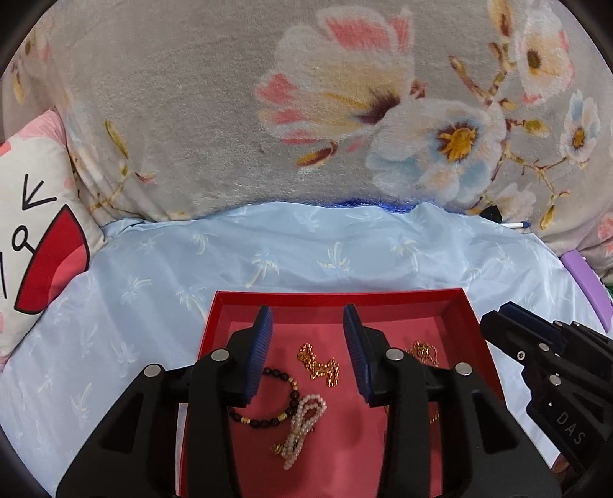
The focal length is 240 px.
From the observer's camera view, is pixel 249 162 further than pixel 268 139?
Yes

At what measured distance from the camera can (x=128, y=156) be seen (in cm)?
25.5

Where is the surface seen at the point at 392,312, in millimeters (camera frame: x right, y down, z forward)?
(85, 63, 218)

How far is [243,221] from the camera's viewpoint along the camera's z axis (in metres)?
0.327

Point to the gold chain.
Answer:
(317,367)

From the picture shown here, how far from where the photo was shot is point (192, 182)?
0.306 m

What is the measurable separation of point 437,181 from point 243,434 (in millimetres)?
393

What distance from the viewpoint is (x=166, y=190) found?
0.309 metres

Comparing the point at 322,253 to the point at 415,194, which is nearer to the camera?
the point at 322,253

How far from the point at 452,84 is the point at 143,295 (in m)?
0.444

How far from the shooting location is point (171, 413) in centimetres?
5.6

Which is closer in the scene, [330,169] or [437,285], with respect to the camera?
[437,285]

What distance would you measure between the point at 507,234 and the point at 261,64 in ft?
1.451

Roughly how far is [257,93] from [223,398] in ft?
0.891

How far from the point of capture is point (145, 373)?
0.060m

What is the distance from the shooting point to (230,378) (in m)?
0.068

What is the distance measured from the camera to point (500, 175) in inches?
11.07

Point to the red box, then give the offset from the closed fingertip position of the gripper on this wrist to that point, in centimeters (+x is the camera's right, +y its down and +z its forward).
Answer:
(215, 326), offset (-7.8, 3.2, 5.3)

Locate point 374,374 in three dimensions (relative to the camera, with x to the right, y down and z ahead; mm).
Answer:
(23, 43, 70)
